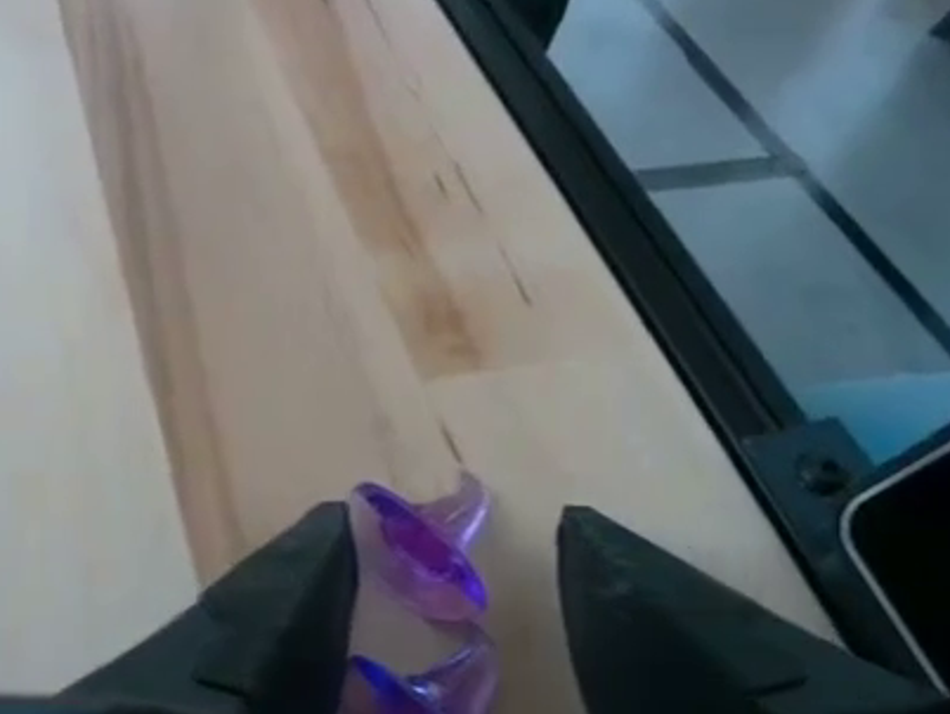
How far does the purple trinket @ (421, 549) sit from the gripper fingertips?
Measured from the fingertips, the purple trinket @ (421, 549) is 0.6 cm away.
